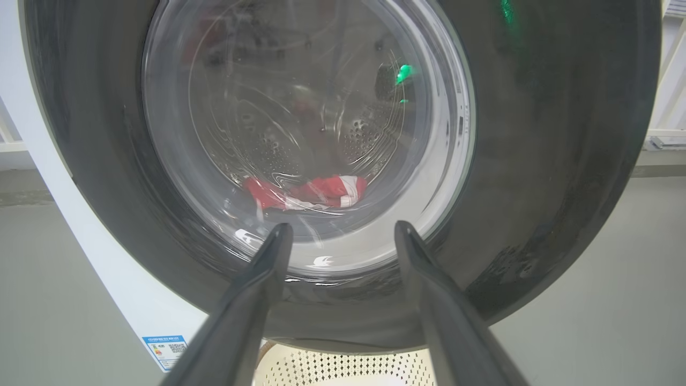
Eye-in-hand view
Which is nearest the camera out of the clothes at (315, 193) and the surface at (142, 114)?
the surface at (142, 114)
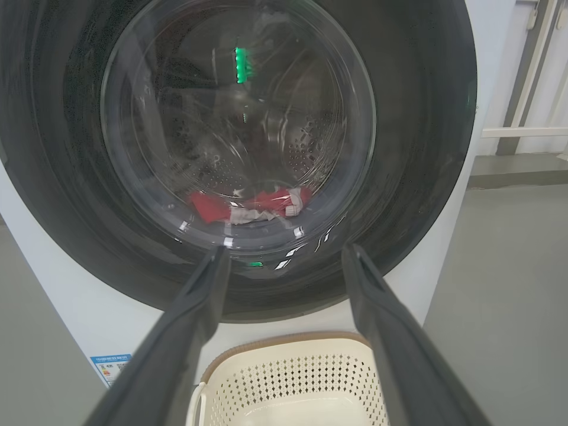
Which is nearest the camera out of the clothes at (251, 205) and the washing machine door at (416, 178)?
the washing machine door
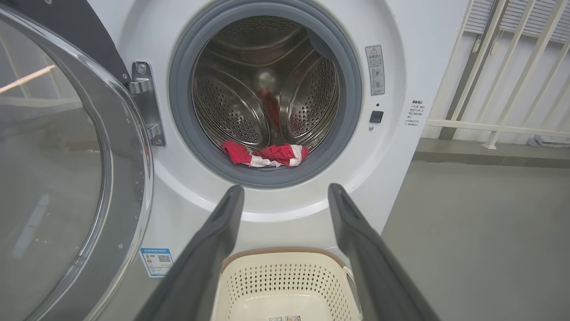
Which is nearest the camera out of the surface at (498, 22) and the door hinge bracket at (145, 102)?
the door hinge bracket at (145, 102)
